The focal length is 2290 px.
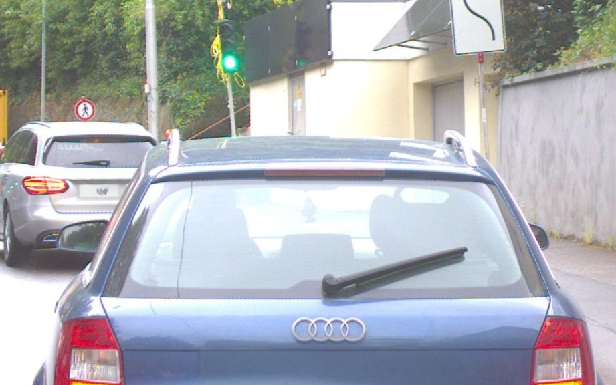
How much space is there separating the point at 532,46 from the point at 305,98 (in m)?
12.6

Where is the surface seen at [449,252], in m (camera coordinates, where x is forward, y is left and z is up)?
(6.80, -0.42, -0.18)

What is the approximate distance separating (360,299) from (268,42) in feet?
138

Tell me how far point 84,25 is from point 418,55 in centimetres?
1719

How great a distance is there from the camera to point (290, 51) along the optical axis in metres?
40.5

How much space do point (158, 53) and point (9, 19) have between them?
7578 mm

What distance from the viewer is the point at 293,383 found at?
19.9 ft

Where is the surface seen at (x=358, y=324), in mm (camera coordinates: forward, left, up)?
(6060, -132, -347)

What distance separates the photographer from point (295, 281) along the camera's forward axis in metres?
6.14

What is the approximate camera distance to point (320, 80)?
3920 cm

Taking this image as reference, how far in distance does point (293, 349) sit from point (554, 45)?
21.8 m

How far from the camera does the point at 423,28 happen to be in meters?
37.4

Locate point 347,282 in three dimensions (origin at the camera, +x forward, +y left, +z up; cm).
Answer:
(615, -11, -24)

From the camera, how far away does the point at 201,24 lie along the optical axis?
47630 mm

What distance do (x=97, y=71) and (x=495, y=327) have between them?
48406 mm

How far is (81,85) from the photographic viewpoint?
54839mm

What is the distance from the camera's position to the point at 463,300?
240 inches

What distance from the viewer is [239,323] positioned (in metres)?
6.09
